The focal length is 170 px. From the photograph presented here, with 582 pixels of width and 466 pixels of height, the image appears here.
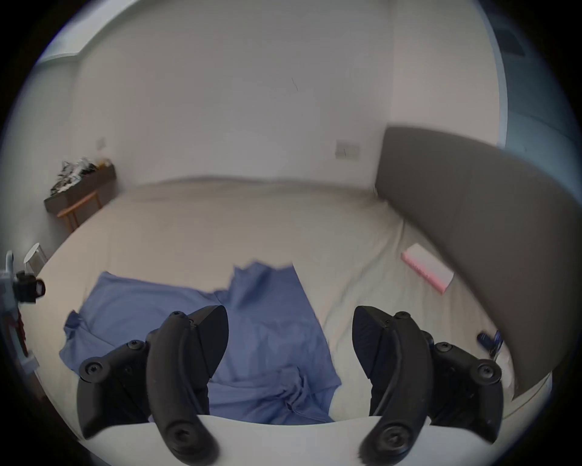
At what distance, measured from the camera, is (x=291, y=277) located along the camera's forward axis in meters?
0.418

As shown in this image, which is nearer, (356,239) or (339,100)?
(356,239)

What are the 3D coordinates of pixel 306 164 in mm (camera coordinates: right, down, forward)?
(105, -468, 1105)

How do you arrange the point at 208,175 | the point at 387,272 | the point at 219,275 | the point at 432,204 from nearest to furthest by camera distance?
the point at 219,275
the point at 387,272
the point at 432,204
the point at 208,175

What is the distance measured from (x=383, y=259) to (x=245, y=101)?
1.142m

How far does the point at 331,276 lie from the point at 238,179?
0.963 meters

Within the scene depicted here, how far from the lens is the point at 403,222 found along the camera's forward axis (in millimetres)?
776

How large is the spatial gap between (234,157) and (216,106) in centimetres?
38.3

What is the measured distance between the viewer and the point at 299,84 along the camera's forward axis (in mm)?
807

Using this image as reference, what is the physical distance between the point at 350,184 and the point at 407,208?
1.644ft

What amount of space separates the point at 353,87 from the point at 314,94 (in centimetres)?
28.0

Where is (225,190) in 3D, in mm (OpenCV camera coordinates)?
(-380, -246, 935)

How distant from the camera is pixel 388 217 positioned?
0.814 metres

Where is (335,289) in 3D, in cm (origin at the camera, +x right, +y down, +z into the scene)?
(11.5, 14.6, 42.1)

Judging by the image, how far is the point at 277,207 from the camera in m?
0.792

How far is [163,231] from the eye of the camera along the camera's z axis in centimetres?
57.0

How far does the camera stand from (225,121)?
2.989 feet

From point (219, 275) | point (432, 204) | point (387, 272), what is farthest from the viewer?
point (432, 204)

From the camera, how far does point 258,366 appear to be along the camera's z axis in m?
0.252

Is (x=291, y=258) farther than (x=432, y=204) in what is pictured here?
No

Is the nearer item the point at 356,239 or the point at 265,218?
the point at 356,239

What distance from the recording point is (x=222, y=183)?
104.8cm

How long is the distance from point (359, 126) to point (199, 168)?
114.7 cm
